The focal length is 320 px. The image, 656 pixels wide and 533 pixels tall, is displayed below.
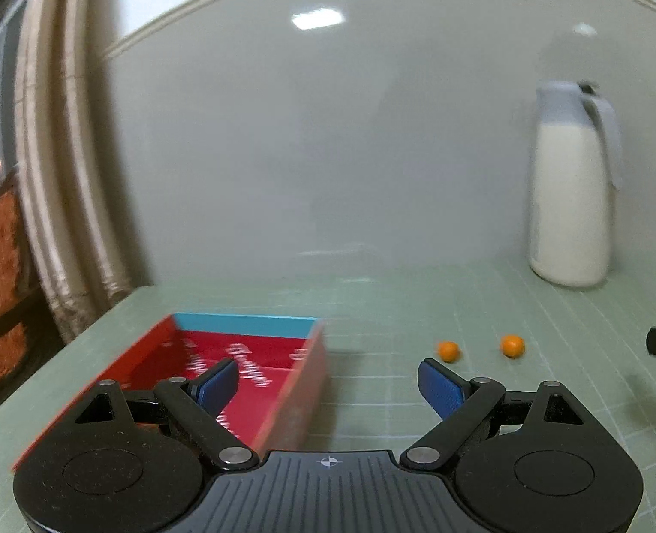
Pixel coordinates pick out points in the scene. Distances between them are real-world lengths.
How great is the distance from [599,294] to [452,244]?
0.241 meters

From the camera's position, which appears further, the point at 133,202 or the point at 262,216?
the point at 133,202

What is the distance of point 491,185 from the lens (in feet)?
1.400

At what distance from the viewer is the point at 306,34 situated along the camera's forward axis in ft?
1.320

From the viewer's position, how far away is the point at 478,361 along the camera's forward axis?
0.248 meters

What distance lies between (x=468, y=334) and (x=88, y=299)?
2.236ft

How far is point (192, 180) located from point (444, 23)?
49.7 centimetres

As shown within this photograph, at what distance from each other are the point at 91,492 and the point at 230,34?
59.5cm

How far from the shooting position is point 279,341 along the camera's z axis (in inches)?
10.72

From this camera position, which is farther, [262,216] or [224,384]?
[262,216]

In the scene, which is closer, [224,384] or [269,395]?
[224,384]

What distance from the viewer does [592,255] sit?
29.7 cm

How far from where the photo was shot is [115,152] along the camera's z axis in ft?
1.775

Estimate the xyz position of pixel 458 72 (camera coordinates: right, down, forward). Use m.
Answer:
(0.188, -0.285, 0.378)

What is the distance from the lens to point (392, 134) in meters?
0.436

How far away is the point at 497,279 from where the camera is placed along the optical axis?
1.255ft

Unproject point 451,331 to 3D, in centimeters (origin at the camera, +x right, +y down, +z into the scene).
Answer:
(12.2, 6.4, 29.7)

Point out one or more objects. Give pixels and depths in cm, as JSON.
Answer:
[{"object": "red cardboard tray", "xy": [286, 414], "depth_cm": 16.8}]
